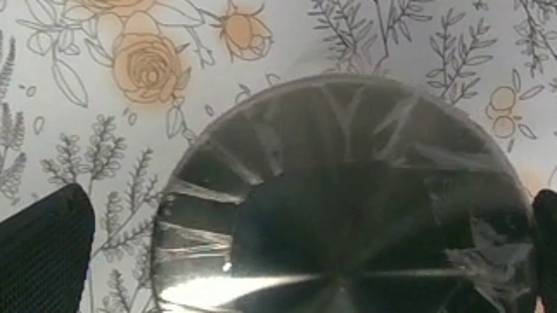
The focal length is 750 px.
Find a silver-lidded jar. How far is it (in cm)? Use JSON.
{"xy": [343, 251], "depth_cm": 12.7}
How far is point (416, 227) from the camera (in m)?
0.127
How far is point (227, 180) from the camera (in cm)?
12.8
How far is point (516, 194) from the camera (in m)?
0.130
